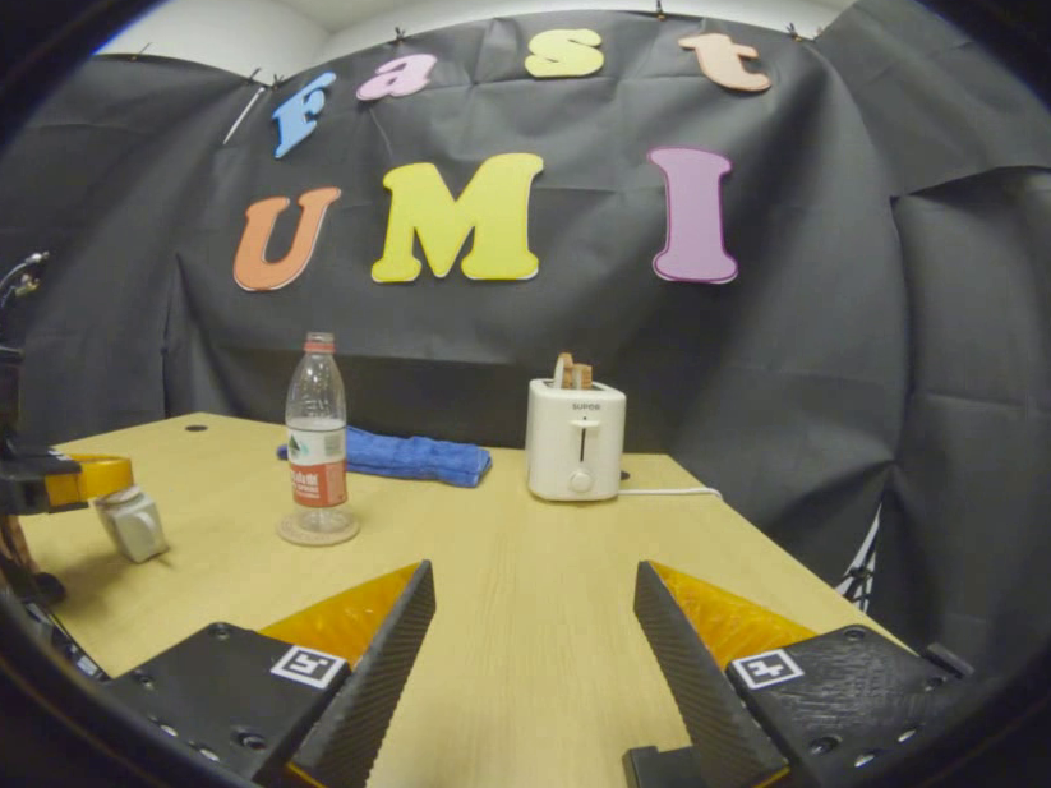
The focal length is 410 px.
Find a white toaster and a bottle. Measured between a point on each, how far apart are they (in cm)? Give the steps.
White toaster: pixel (576, 438), depth ~ 51.9 cm
Bottle: pixel (317, 431), depth ~ 36.1 cm
Offset in the image plane ~ 27.0 cm
Depth offset = 51.9 - 36.1 = 15.8 cm
Distance = sqrt(offset in the image plane**2 + depth offset**2) = sqrt(27.0**2 + 15.8**2) = 31.3 cm
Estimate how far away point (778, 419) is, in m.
0.645
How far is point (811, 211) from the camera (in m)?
0.583
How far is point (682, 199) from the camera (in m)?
0.648
